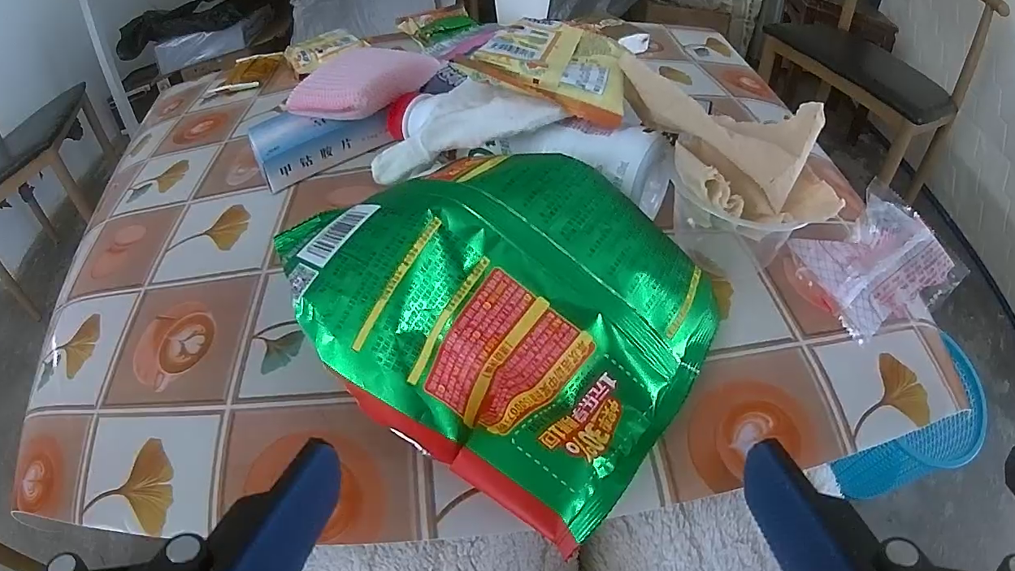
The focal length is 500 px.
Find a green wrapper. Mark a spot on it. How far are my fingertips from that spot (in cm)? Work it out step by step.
Where the fingertips would meet: pixel (537, 441), depth ~ 13.1 cm
Green wrapper: pixel (502, 310), depth ~ 20.0 cm
Ahead = object depth - fingertip depth = 20.0 - 13.1 = 6.9 cm
Right of the fingertips ~ -1.4 cm
Down from the fingertips ~ -3.5 cm
Distance = sqrt(ahead**2 + right**2 + down**2) = sqrt(6.9**2 + (-1.4)**2 + (-3.5)**2) = 7.9 cm
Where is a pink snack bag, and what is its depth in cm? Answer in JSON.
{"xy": [353, 83], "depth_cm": 32.0}
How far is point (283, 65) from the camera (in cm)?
48.7
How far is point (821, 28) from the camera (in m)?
0.86
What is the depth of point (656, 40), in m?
0.47
